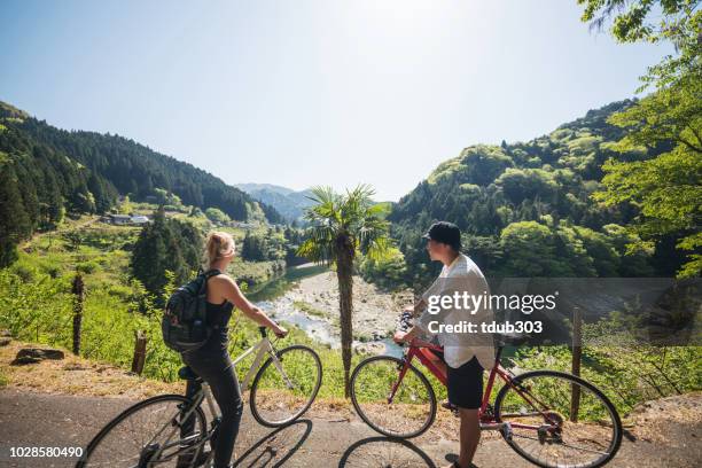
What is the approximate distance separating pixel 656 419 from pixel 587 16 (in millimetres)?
7295

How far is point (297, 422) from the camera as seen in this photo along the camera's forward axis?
4223 millimetres

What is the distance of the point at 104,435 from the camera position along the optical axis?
8.04ft

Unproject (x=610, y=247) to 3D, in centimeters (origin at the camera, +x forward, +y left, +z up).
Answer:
(5675, -4981, -253)

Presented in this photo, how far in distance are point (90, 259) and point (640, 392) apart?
6766 cm

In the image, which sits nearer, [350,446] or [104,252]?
[350,446]

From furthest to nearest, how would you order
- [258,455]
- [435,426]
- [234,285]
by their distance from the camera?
[435,426]
[258,455]
[234,285]

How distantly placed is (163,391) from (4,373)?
2.78 m

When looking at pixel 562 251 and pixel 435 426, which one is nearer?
pixel 435 426

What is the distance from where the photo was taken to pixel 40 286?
9.59m

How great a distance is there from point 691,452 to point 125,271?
60.2 meters

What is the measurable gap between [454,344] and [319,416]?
2.58 meters

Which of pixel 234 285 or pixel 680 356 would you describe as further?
pixel 680 356

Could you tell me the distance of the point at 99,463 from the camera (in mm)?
2555

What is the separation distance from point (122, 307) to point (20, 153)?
293ft

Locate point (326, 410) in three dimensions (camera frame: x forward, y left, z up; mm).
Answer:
(4582, 382, -2725)

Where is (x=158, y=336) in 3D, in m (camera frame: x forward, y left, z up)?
(9.96, 6.47, -3.45)

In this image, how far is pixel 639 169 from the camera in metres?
8.95

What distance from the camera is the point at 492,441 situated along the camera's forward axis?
3852mm

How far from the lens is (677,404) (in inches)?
184

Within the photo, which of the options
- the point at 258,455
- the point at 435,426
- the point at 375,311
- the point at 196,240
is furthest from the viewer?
the point at 196,240

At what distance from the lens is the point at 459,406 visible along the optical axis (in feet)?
9.84

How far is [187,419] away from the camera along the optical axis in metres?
2.99
